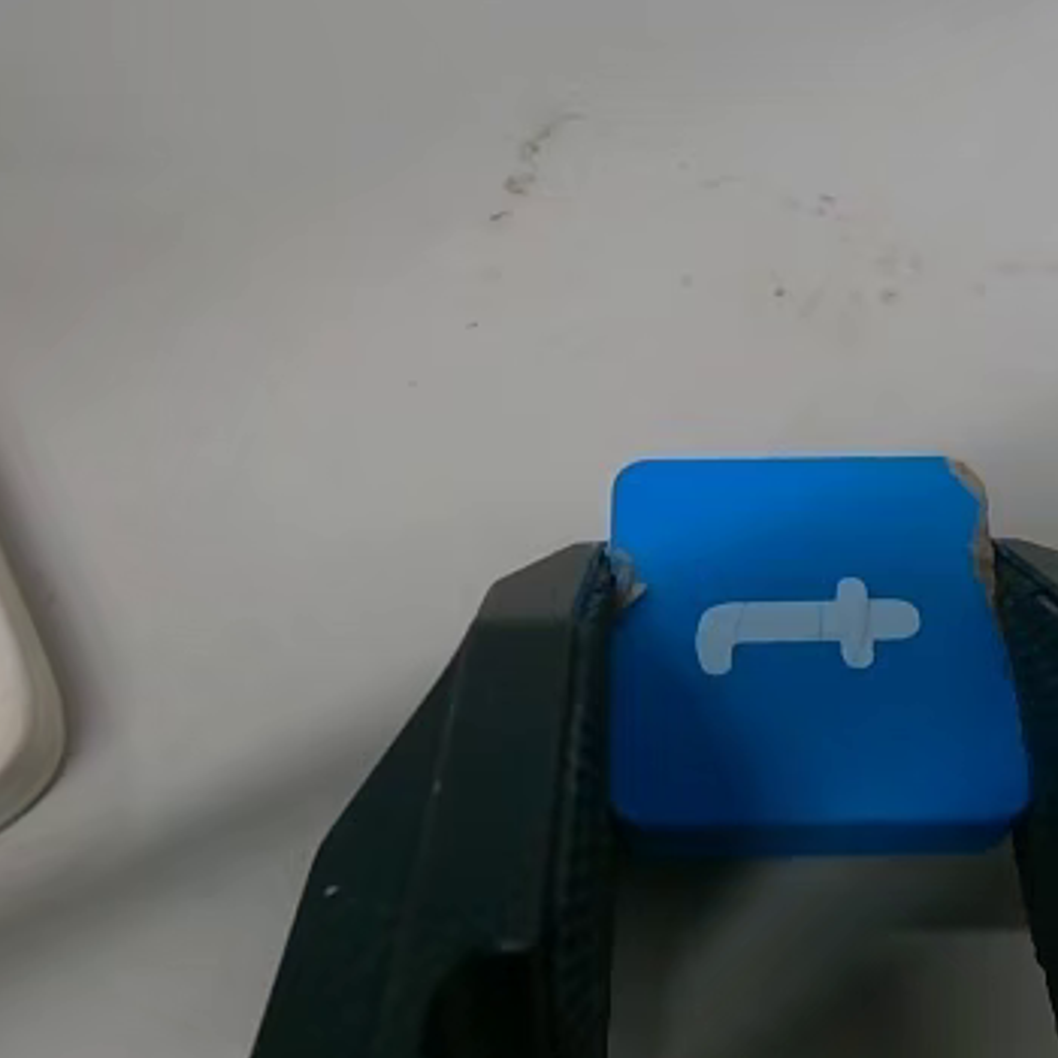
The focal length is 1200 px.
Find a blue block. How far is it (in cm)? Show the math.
Pixel: (811, 696)
Edges: (815, 461), (820, 851)
Size in the image = √((820 - 815)² + (851 - 461)²) = 390 px
Real size ≈ 3.0 cm
Depth = focal length × real size / size in the image = 1200 × 3.0 / 390 = 9.2 cm
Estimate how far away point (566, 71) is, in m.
0.142
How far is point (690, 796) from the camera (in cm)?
8.6
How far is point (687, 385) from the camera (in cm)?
12.0
